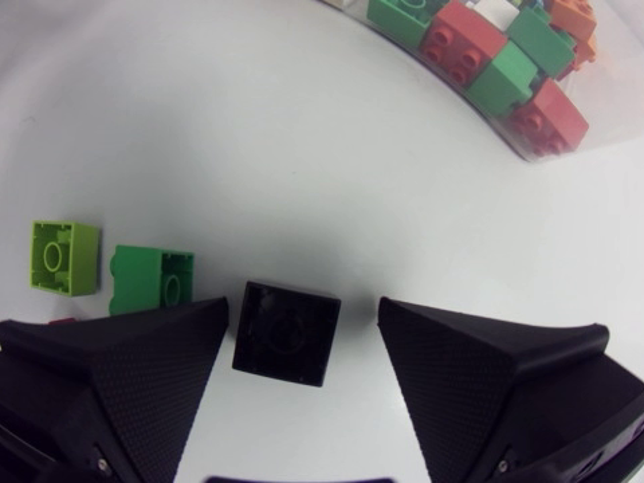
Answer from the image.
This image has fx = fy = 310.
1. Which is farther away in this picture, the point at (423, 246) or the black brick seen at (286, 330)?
point at (423, 246)
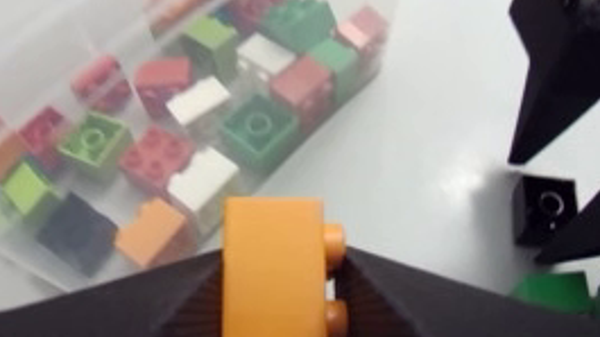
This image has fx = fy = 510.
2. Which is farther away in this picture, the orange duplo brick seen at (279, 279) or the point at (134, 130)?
point at (134, 130)
